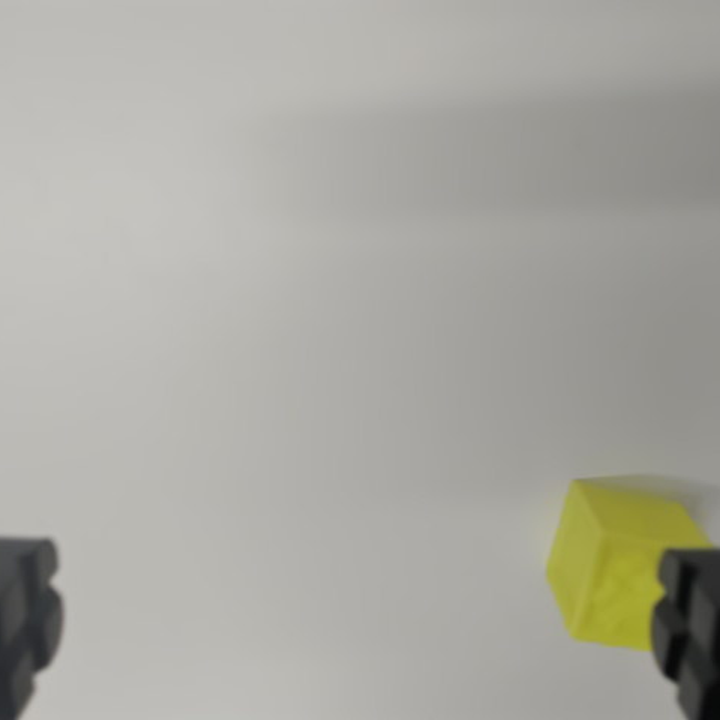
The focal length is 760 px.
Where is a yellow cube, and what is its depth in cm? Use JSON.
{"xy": [615, 563], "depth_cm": 33.1}
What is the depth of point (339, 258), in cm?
34.8
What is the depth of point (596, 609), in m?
0.338
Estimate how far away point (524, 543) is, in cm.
38.9
